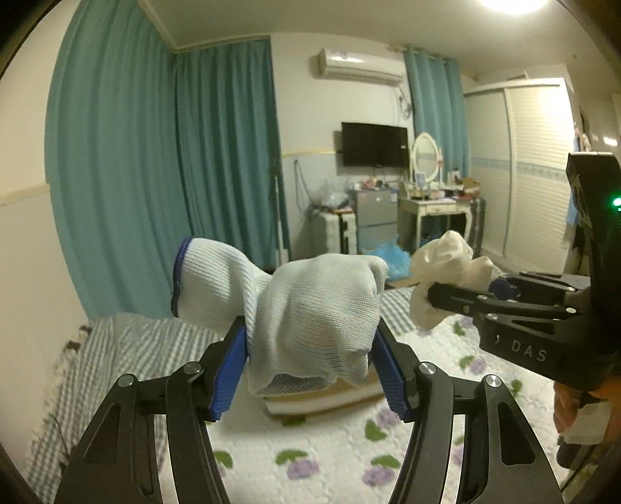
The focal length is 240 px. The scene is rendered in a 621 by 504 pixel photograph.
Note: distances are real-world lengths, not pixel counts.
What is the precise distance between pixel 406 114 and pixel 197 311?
8.887 ft

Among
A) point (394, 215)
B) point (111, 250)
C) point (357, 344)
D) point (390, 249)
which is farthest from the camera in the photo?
point (394, 215)

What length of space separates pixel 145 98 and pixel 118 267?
3.652 ft

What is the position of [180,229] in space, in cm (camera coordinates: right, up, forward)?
(-104.1, 25.5, 173.7)

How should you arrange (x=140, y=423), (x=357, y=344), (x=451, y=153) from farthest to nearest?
1. (x=451, y=153)
2. (x=357, y=344)
3. (x=140, y=423)

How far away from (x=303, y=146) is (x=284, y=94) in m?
0.55

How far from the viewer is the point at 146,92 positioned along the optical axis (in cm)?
100.3

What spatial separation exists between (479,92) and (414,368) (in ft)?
10.71

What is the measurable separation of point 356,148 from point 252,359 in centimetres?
224.6

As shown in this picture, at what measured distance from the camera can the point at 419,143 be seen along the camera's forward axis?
2095 millimetres

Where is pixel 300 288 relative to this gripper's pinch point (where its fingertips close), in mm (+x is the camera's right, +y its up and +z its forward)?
(-3, 21, -12)

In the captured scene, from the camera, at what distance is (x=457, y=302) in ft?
0.44

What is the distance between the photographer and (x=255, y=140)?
1921mm

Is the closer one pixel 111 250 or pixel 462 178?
pixel 111 250

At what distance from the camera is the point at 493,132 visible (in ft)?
5.86

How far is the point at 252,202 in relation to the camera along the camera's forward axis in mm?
2119

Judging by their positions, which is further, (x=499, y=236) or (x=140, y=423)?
(x=499, y=236)

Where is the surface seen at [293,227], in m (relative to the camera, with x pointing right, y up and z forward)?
(-0.142, 0.312, 2.226)

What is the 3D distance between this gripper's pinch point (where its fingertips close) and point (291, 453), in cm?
29.2

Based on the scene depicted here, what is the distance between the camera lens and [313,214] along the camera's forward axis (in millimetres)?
2051

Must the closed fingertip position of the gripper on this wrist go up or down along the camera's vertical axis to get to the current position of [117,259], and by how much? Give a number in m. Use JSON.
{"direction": "up", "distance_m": 0.043}

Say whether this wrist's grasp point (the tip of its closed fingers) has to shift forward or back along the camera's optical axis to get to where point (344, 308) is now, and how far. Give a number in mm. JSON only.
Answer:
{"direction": "back", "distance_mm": 23}

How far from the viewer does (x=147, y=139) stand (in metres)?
1.13

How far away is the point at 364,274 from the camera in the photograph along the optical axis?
11.8cm

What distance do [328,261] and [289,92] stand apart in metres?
2.28

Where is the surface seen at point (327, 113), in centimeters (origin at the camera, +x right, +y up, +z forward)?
(17.5, 136.4, 191.2)

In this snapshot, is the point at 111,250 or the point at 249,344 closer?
the point at 249,344
